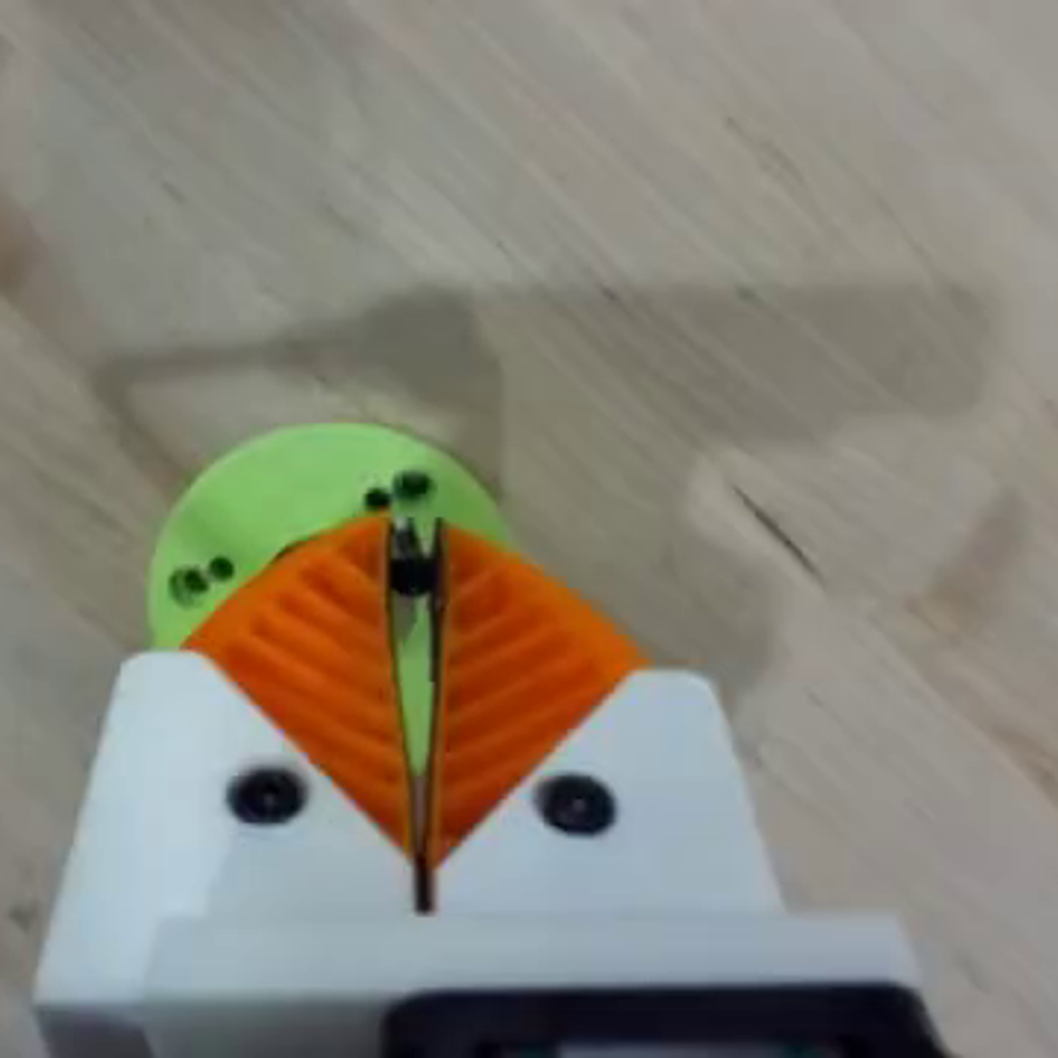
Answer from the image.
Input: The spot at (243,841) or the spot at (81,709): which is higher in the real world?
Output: The spot at (243,841).
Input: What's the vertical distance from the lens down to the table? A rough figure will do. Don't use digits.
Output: Two hundred sixty-three millimetres.
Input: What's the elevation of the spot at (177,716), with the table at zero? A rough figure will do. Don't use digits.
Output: One hundred forty-seven millimetres.
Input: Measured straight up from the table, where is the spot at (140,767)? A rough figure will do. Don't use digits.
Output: One hundred fifty-four millimetres.
